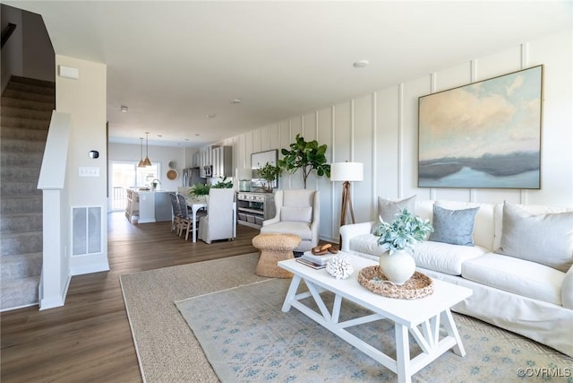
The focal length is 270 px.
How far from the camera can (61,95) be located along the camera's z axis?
10.2 ft

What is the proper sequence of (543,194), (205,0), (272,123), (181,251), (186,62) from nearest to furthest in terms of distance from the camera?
(205,0) < (543,194) < (186,62) < (181,251) < (272,123)

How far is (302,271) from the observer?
6.95ft

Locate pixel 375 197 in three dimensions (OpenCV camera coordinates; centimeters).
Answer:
(139, 10, 423)

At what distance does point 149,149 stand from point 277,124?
6.66 m

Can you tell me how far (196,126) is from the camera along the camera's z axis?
7.00 metres

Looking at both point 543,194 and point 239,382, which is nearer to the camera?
point 239,382

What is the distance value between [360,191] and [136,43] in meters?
3.57

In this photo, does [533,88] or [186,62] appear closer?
[533,88]

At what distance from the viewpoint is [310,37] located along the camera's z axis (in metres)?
2.67

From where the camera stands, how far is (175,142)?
32.0 feet

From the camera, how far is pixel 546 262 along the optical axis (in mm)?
2133

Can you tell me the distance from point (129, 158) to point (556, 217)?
11621 millimetres

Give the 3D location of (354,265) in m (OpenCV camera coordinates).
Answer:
(0.57, 0.62, 2.25)

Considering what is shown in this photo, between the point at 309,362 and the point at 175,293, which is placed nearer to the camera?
the point at 309,362

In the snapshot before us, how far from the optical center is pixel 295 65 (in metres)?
3.32

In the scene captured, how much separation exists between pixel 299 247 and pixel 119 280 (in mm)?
2264

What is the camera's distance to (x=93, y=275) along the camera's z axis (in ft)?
10.6

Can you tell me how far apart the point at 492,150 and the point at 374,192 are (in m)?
1.62

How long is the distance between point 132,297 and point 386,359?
2333 millimetres

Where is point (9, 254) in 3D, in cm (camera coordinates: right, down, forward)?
(-275, 62, 269)

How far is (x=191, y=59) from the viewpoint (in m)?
3.17

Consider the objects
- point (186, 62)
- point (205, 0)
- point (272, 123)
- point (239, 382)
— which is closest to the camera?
point (239, 382)
